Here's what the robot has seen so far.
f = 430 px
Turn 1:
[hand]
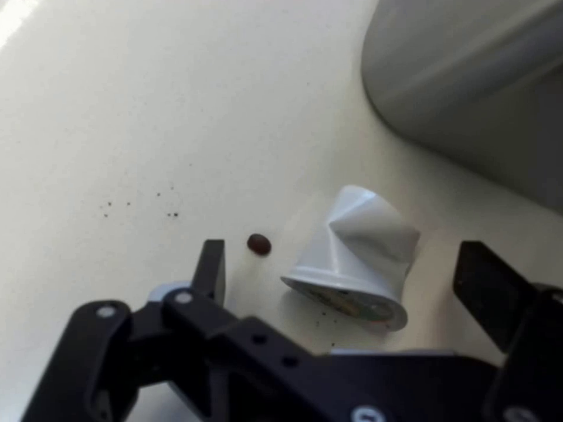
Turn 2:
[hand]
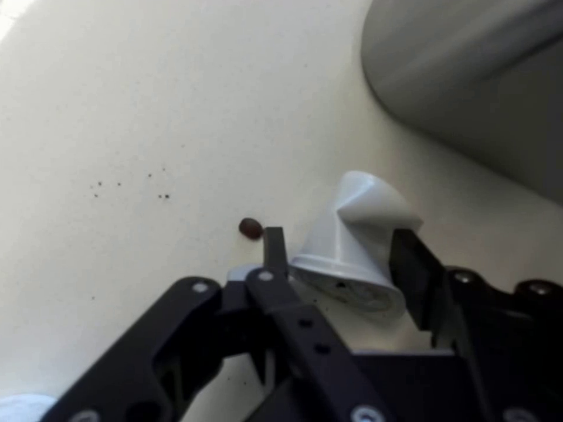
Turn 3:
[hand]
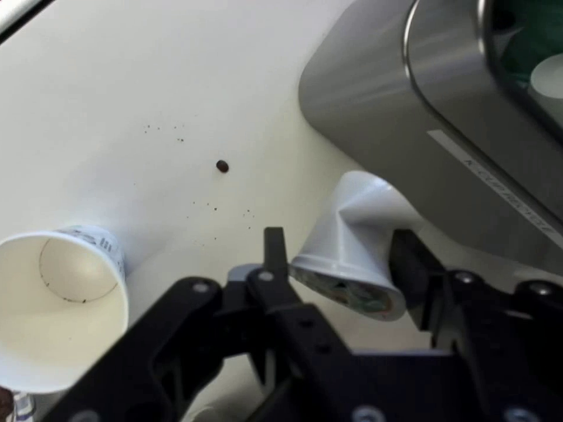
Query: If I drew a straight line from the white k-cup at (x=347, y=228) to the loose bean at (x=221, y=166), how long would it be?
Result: About 0.203 m
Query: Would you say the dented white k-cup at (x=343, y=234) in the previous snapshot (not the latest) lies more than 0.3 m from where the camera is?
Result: No
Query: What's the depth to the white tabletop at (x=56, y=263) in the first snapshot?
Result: About 0.168 m
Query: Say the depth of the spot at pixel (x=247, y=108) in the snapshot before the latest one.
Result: About 0.182 m
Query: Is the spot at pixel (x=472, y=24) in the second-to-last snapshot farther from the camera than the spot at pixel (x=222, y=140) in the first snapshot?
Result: No
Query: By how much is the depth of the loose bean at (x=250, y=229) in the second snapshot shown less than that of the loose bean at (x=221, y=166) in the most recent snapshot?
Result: 0.162 m
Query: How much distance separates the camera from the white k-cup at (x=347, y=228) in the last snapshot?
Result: About 0.158 m
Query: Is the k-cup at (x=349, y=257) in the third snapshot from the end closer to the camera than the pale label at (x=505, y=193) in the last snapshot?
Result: Yes
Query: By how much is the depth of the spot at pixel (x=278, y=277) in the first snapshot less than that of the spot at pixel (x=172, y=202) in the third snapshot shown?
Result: 0.151 m
